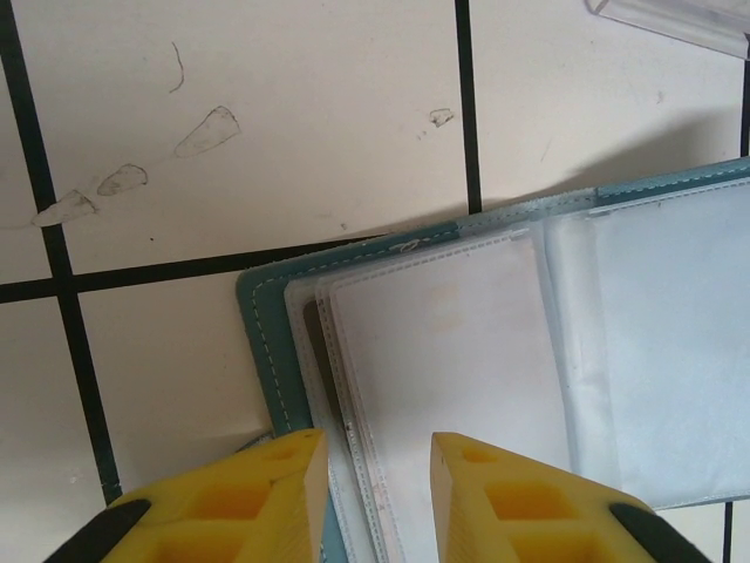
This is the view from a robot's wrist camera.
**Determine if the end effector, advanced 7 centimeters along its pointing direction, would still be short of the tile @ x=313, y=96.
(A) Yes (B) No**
(B) No

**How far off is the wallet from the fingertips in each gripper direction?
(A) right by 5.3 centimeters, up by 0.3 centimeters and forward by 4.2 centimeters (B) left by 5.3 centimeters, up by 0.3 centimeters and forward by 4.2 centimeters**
(A) right by 5.3 centimeters, up by 0.3 centimeters and forward by 4.2 centimeters

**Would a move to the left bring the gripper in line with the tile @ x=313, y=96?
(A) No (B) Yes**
(B) Yes

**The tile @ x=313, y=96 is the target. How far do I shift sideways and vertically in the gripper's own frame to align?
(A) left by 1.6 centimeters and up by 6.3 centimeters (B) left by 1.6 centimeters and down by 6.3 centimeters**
(A) left by 1.6 centimeters and up by 6.3 centimeters

